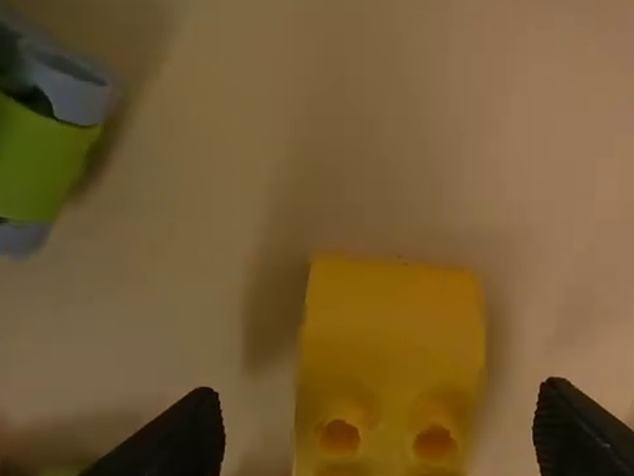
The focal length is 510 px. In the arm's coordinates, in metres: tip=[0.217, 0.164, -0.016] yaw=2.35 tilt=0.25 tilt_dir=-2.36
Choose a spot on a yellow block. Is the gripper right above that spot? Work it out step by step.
Yellow block: pixel (395, 332)
Where the gripper would land: (379, 411)
Offset right in the image ≈ 0.003 m
Offset up in the image ≈ 0.018 m
Image right, in the arm's axes = (cos(yaw), sin(yaw)) = (cos(2.35), sin(2.35)) = (-0.703, 0.711)
Image up, in the arm's axes = (-sin(yaw), cos(yaw)) = (-0.711, -0.703)
Move = offset right · image right + offset up · image up = 0.003 · (-0.703, 0.711) + 0.018 · (-0.711, -0.703) = (-0.015, -0.011) m
Target = tip + move = (0.217, 0.164) + (-0.015, -0.011) = (0.202, 0.153) m
Distance to move = √((-0.015)² + (-0.011)²) = 0.019 m
Lined up (within 0.02 m)? 0.019 < 0.02, so yes
